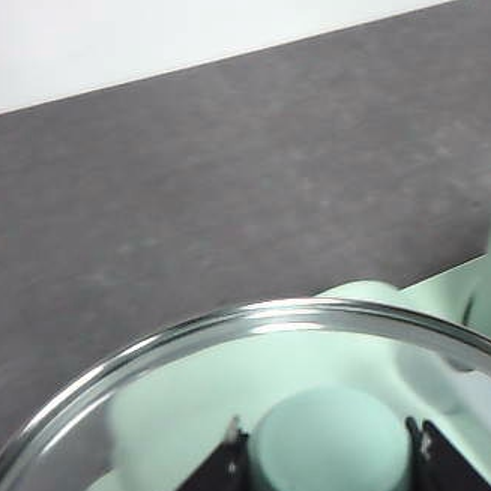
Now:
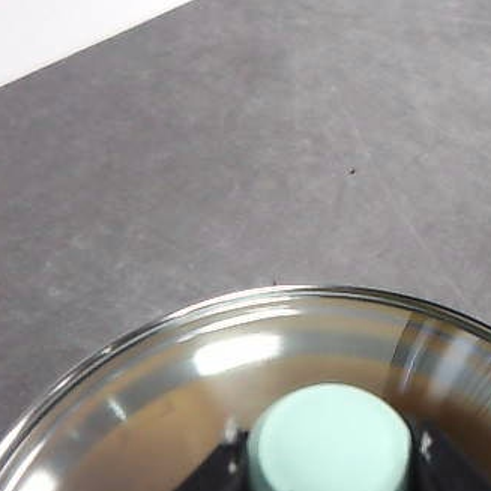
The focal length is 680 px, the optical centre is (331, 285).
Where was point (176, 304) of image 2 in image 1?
out of view
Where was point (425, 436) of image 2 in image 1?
on the gripper
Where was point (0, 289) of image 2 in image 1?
[409, 138]
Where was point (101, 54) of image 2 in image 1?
[484, 1]
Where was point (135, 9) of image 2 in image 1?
out of view
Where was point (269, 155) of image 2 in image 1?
out of view
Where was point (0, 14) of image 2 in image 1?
out of view
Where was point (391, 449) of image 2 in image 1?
moved
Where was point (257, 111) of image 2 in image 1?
out of view
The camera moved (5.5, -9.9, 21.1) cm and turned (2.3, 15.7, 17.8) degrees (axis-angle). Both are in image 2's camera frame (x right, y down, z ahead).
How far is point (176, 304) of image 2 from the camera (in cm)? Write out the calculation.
In image 1: out of view, so can't triangulate
Estimated depth ≈ 39.2 cm
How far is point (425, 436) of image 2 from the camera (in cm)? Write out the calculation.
In image 1: it moves with the camera, so can't triangulate
Estimated depth ≈ 11.0 cm
